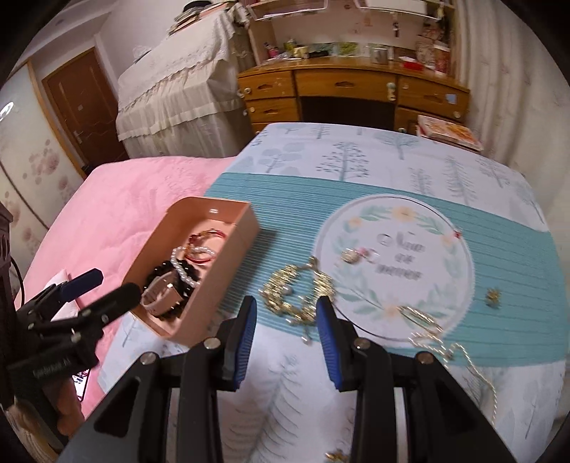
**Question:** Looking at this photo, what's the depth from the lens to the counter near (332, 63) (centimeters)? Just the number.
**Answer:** 75.4

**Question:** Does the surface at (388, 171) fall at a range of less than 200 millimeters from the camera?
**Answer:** no

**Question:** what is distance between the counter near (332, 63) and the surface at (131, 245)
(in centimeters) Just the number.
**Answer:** 112.6

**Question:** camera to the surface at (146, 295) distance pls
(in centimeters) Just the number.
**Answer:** 22.7

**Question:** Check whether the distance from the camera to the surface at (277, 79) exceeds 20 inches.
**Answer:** yes

